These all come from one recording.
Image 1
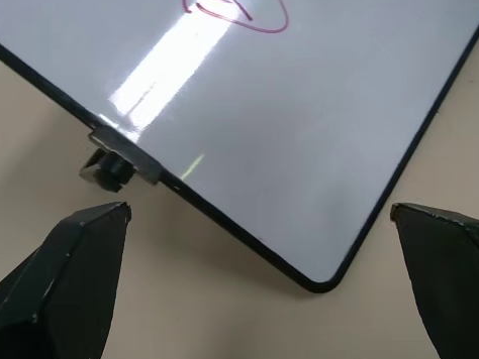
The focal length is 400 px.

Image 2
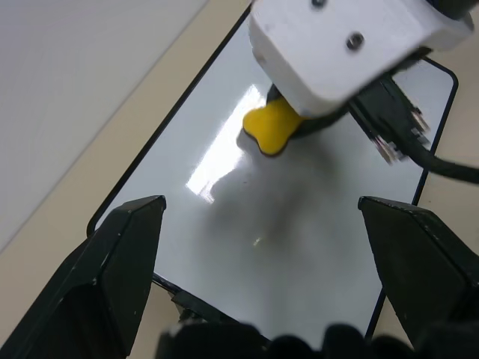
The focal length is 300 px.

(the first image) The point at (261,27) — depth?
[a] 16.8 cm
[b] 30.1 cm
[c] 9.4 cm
[a]
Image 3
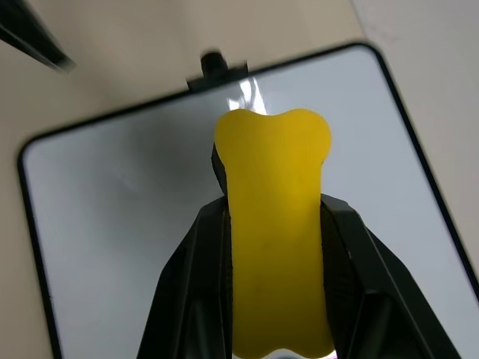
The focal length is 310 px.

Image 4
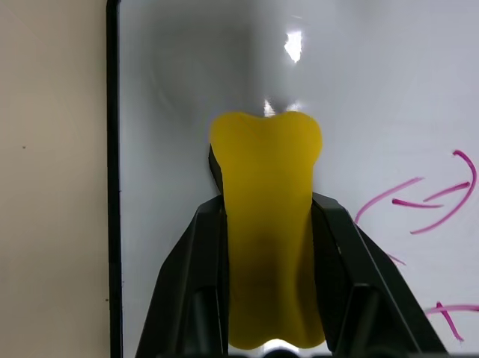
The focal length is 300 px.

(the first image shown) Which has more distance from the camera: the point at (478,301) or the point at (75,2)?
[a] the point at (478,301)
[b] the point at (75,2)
[b]
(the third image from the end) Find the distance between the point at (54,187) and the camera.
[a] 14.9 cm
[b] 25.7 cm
[b]
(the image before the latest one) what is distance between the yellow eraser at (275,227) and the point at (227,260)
1.6 cm
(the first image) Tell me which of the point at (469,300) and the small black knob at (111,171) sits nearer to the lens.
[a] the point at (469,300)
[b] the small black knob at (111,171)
[a]
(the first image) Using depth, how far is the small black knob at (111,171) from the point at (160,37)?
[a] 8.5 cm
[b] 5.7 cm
[b]
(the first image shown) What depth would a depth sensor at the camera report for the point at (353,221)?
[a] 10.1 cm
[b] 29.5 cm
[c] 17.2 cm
[c]
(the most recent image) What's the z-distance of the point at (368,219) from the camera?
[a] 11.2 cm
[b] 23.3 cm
[a]
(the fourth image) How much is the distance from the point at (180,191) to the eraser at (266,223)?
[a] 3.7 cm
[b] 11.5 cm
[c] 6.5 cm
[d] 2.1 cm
[a]
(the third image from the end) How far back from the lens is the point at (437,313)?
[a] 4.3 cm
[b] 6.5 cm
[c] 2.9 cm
[b]
